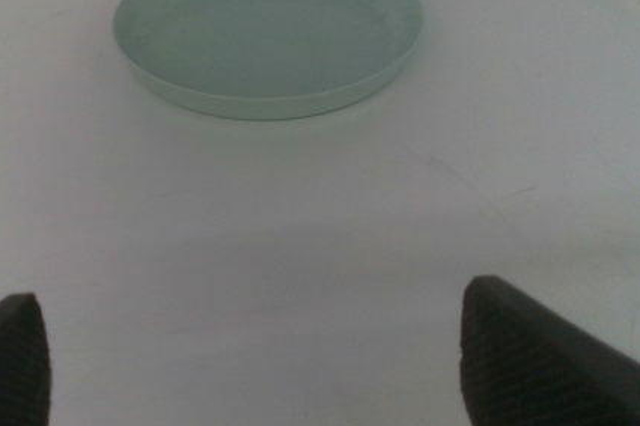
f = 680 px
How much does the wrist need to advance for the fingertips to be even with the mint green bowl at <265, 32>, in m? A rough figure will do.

~0.33 m

